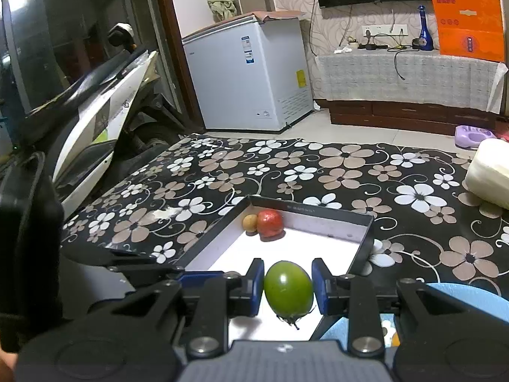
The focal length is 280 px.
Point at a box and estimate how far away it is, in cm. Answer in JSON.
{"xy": [469, 21], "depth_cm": 101.9}
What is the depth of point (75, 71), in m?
1.876
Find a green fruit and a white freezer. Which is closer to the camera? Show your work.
Green fruit: at (286, 283), depth: about 12.4 cm
White freezer: at (249, 73), depth: about 177.1 cm
Comparison: 12.4 < 177.1
Closer: green fruit
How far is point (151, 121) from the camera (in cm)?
135.9
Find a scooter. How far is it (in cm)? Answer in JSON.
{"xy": [93, 134], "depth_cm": 91.8}
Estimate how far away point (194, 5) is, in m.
1.911
